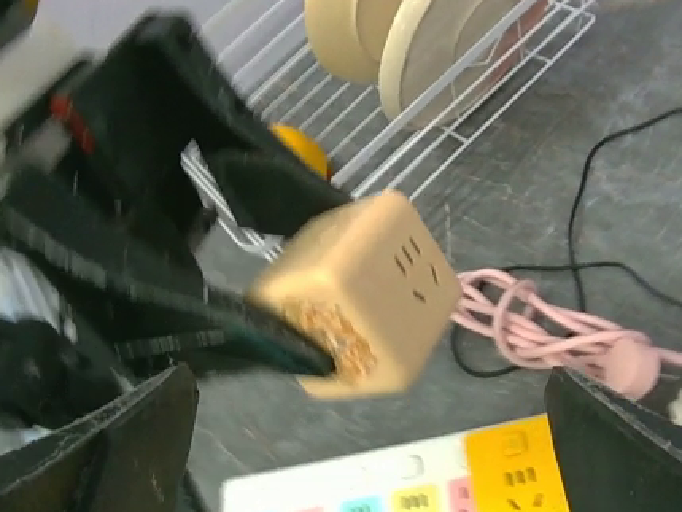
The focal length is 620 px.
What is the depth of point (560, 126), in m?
0.562
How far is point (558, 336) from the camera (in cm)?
47.3
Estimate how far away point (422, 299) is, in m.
0.234
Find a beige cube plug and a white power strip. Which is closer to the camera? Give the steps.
Beige cube plug: at (366, 282), depth: about 21.3 cm
White power strip: at (393, 508), depth: about 43.1 cm
Comparison: 21.3 < 43.1
Answer: beige cube plug
